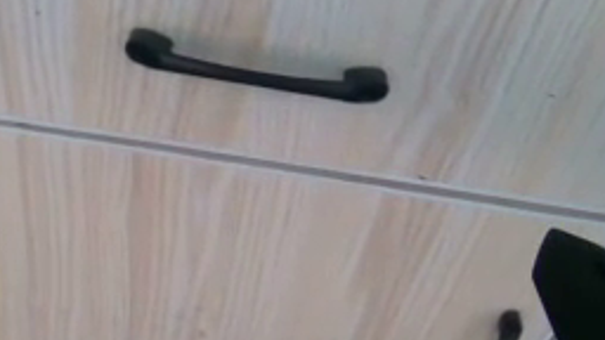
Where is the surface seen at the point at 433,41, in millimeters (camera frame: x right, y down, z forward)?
(59, -60, 393)

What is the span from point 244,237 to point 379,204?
8.4 cm

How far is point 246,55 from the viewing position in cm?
39.6

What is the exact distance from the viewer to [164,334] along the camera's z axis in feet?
1.782

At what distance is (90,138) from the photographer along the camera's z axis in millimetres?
428

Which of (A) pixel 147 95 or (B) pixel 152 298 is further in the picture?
(B) pixel 152 298

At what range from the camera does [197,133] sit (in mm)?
426

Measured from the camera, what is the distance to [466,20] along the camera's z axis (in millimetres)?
386

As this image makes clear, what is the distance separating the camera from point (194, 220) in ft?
1.538

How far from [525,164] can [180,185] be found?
7.51 inches

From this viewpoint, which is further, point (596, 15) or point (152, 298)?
point (152, 298)

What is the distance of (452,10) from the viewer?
38.3cm

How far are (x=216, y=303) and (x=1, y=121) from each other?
0.620 feet

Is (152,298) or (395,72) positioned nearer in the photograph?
(395,72)

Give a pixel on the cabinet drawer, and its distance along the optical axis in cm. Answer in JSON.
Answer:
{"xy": [27, 22], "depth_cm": 38.1}

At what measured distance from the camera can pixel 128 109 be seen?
1.363ft

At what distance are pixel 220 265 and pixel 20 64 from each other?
18.0 cm

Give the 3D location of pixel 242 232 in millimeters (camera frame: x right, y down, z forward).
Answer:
(-40, 38, 474)
